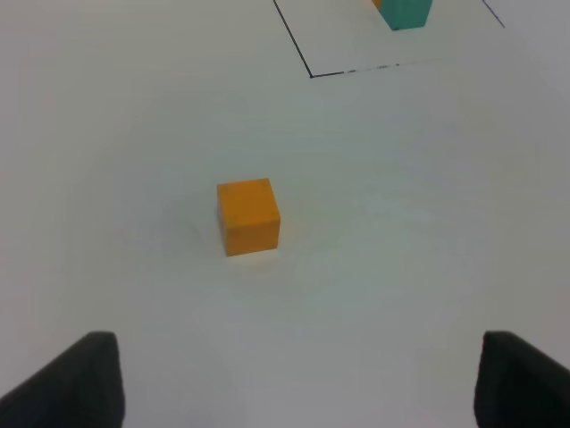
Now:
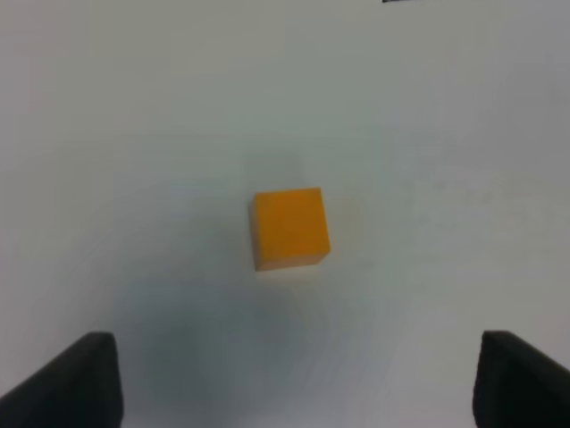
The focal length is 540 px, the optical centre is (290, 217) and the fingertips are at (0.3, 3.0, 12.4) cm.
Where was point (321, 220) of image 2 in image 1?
[271, 199]
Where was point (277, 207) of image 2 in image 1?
[235, 193]
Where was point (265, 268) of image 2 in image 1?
[232, 253]
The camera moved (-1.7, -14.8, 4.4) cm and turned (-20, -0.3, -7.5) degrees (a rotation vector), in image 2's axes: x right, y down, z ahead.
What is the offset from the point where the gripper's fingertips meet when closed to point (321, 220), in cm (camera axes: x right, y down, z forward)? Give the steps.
Same point in image 1: (271, 199)
Lens distortion: small
With the camera's turn undone = (271, 199) rotated by (20, 0.3, 7.5) degrees = (288, -2)
Parallax in y = -2 - 220 = -222 px
Pixels from centre = -2 - 217 = -219 px
Depth = (focal length × move down - pixels from centre × move ahead) / parallax = (540 × (-14.8) - (-219) × 4.4) / (-222) = (-7992 - (-963.6)) / (-222) = -7028.4 / (-222) = 31.7 cm
Right of the camera = (x - centre x) × depth / focal length = (321 - 290) × 31.7 / 540 = 1.8 cm
Down from the camera = (y - centre y) × depth / focal length = (220 - 217) × 31.7 / 540 = 0.2 cm
From the fingertips = (right, down, depth) - fingertips = (1.8, 0.2, 31.7) - (0.3, 3.0, 12.4) = (1.5, -2.8, 19.3) cm
Is that point where the fingertips would close? no
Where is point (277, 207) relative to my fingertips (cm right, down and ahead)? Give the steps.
Same point in image 1: (235, 193)
Lens distortion: small
With the camera's turn undone = (235, 193) rotated by (20, 0.3, 7.5) degrees = (250, -14)
Parallax in y = -14 - 207 = -221 px
Pixels from centre = -14 - 217 = -231 px
Depth = (focal length × move down - pixels from centre × move ahead) / parallax = (540 × (-14.8) - (-231) × 4.4) / (-221) = (-7992 - (-1016.4)) / (-221) = -6975.6 / (-221) = 31.6 cm
Right of the camera = (x - centre x) × depth / focal length = (277 - 290) × 31.6 / 540 = -0.8 cm
Down from the camera = (y - centre y) × depth / focal length = (207 - 217) × 31.6 / 540 = -0.6 cm
From the fingertips = (right, down, depth) - fingertips = (-0.8, -0.6, 31.6) - (0.3, 3.0, 12.4) = (-1.1, -3.6, 19.2) cm
Is that point where the fingertips would close? no
